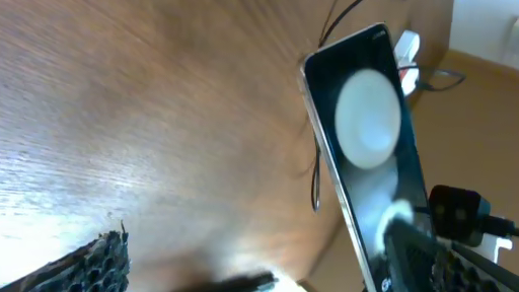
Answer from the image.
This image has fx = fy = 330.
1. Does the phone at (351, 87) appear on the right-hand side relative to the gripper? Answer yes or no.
yes
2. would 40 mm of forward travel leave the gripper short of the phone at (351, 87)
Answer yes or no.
yes
